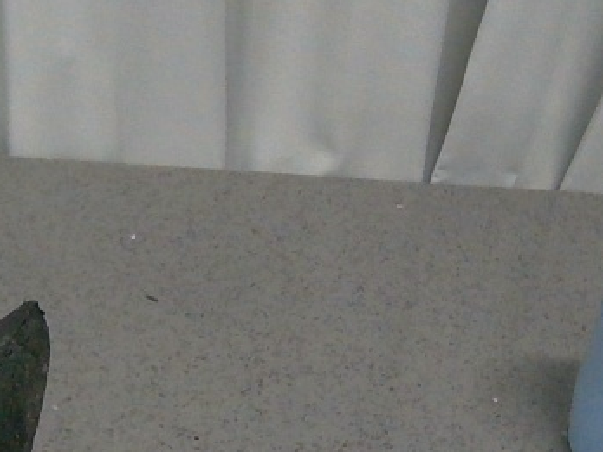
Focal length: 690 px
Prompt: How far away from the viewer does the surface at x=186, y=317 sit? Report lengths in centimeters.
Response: About 49.2 cm

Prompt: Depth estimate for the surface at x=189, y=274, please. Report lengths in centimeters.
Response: About 53.1 cm

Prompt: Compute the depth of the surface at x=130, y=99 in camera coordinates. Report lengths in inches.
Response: About 24.2 in

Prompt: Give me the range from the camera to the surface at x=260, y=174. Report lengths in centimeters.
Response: About 65.7 cm

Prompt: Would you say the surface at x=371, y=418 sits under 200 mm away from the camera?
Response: No

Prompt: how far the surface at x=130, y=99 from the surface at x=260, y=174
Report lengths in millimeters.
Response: About 139 mm

